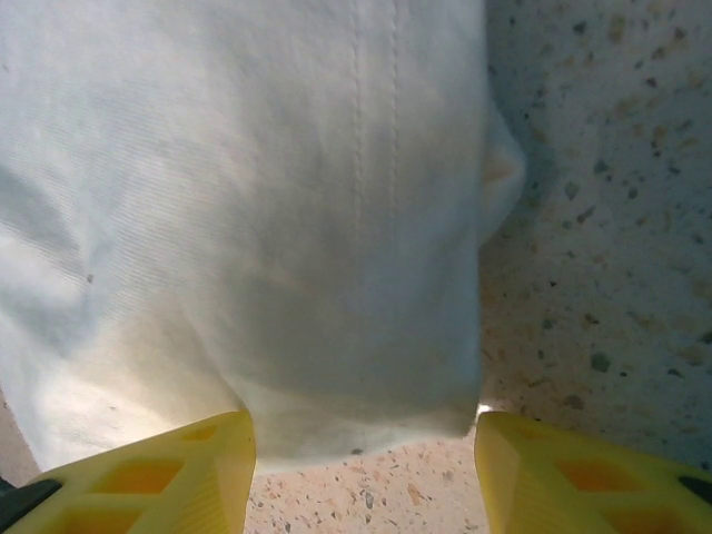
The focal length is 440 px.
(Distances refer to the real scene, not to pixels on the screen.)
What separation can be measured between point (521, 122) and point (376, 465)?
0.306 ft

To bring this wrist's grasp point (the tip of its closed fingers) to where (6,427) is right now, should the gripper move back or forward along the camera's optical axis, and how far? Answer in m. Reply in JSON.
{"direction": "forward", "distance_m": 0.209}

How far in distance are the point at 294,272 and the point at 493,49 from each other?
0.190 ft

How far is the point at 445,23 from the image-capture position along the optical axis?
0.069 m

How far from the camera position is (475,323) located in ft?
0.285

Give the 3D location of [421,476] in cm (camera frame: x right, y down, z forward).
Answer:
(1.6, 5.3, 11.2)

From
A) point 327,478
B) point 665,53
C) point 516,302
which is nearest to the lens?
point 665,53

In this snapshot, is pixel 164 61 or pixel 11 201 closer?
pixel 164 61

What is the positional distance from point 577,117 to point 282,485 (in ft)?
0.444

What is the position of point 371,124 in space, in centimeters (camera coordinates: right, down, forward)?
(0.2, -2.5, 7.4)

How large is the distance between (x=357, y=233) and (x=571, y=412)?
0.057 m

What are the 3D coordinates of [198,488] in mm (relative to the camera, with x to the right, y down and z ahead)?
(-24, 33, 65)

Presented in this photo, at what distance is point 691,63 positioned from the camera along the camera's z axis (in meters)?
0.069

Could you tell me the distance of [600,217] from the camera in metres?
0.079

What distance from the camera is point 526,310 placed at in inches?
3.54

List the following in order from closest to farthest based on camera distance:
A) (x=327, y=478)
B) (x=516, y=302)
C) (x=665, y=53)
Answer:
(x=665, y=53) < (x=516, y=302) < (x=327, y=478)

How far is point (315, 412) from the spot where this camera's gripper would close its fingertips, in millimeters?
12

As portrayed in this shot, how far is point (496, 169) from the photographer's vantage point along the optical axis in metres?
0.078

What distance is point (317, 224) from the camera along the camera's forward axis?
0.080 meters

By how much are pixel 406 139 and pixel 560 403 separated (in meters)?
0.062

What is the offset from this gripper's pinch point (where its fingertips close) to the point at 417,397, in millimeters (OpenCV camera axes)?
(11, -8, -2)

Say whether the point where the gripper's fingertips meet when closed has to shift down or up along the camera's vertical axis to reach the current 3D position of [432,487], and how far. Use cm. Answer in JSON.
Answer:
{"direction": "down", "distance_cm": 2.1}

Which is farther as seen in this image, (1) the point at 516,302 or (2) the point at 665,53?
(1) the point at 516,302

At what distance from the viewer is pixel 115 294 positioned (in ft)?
0.308

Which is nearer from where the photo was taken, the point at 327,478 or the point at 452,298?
the point at 452,298

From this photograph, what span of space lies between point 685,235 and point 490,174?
0.034 m

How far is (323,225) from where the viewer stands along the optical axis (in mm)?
80
